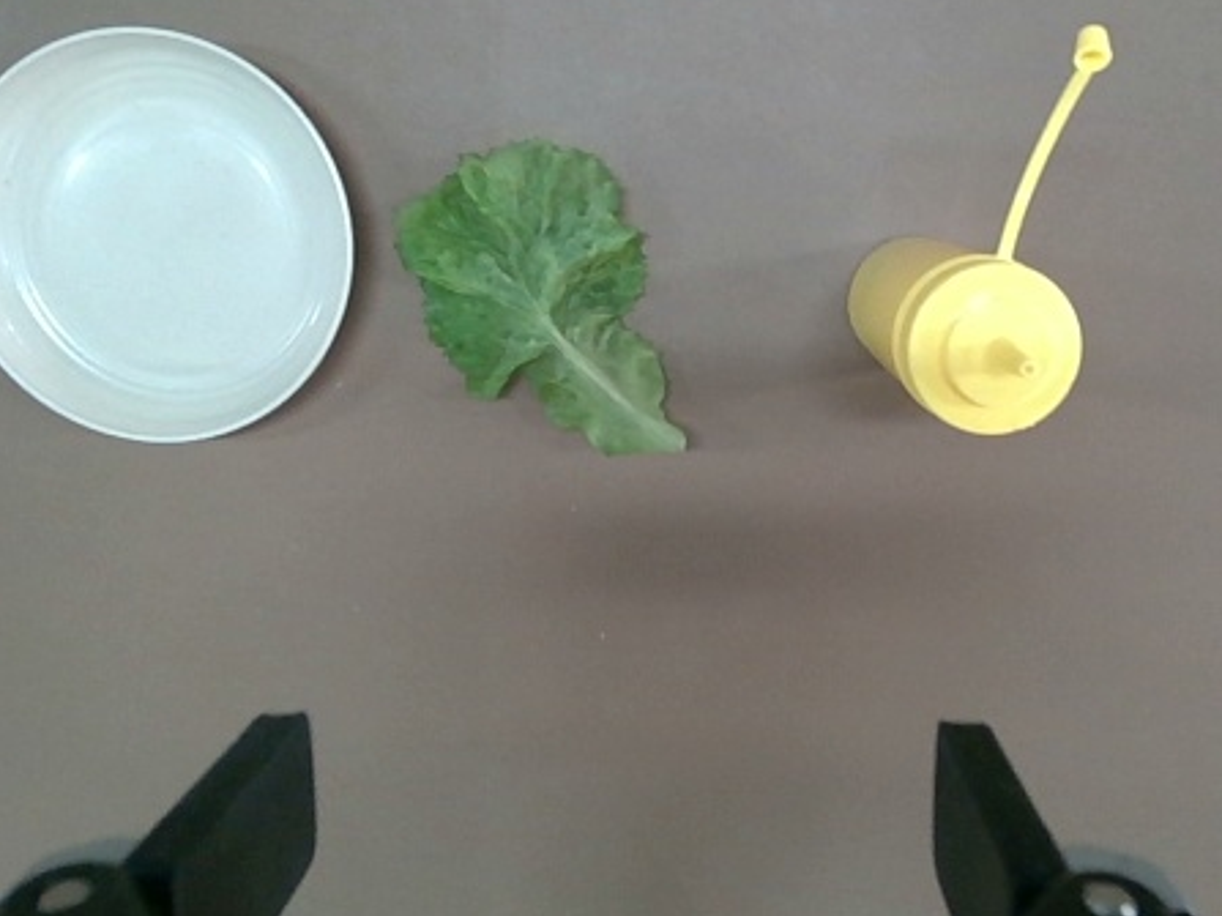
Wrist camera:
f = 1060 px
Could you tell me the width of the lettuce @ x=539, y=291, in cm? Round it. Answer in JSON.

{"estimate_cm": 11}

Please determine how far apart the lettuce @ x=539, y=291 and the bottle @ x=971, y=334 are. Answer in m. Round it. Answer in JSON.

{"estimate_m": 0.23}

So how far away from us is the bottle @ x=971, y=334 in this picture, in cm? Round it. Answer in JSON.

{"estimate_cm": 36}

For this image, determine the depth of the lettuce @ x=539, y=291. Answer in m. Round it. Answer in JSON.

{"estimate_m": 0.51}

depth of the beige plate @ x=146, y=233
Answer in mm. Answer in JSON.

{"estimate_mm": 525}

